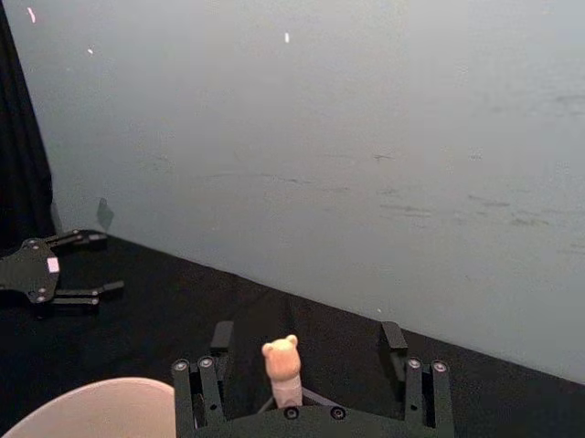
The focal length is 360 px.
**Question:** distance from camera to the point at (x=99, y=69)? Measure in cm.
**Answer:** Estimated at 65.6 centimeters.

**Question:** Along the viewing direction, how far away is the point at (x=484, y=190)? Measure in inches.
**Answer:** 15.0 inches.

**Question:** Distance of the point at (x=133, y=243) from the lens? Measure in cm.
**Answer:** Depth: 74.2 centimeters.

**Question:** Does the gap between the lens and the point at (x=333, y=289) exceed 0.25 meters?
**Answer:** yes

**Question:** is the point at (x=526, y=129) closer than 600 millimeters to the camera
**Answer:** yes

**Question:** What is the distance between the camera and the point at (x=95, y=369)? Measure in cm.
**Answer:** 39.8 centimeters, roughly.

